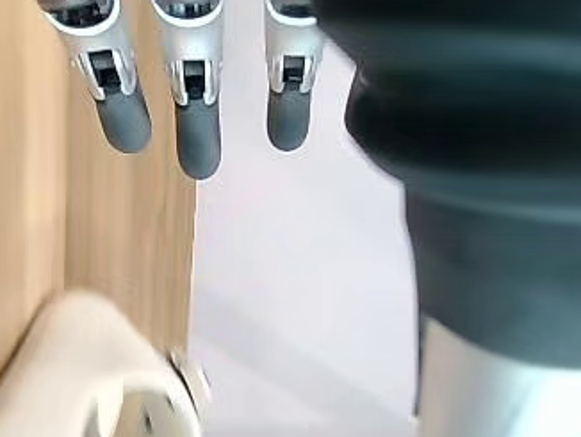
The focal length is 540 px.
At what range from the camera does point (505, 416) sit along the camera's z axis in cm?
6.9

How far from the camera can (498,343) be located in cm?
6.5

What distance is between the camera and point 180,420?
215 millimetres

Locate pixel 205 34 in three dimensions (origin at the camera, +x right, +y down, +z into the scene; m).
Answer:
(-0.020, -0.042, 0.126)

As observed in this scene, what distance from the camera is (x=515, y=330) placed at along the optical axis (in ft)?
0.20

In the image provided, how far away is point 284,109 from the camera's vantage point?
161mm

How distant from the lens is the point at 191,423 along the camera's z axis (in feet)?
0.71

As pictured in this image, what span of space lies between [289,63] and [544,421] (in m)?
0.10

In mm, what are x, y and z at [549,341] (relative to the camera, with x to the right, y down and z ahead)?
(28, 13, 62)

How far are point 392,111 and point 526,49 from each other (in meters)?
0.01

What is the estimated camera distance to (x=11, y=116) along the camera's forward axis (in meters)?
0.15

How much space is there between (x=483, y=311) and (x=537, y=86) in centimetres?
2.6

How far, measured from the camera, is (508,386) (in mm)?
67

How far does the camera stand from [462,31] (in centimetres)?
4.7

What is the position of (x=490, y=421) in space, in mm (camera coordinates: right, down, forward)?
(25, 26, 70)

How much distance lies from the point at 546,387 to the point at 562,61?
3.8 cm
